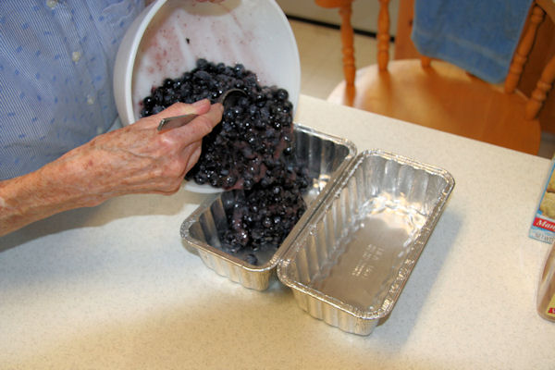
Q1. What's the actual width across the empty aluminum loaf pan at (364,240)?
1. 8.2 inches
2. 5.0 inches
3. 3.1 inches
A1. 2.

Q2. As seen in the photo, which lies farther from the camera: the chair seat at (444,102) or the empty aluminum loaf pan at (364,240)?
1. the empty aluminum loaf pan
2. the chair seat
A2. 2.

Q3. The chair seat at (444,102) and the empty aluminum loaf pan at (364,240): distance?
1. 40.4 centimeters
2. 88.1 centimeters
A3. 1.

